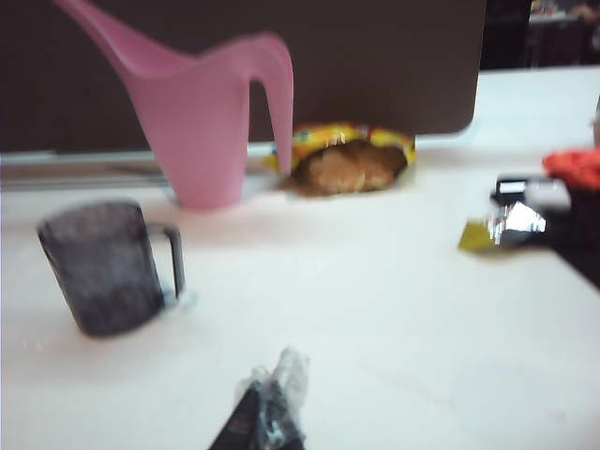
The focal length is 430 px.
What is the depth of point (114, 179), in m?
0.705
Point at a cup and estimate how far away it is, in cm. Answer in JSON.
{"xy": [97, 247], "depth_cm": 32.2}
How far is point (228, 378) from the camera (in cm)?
31.1
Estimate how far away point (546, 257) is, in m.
0.420
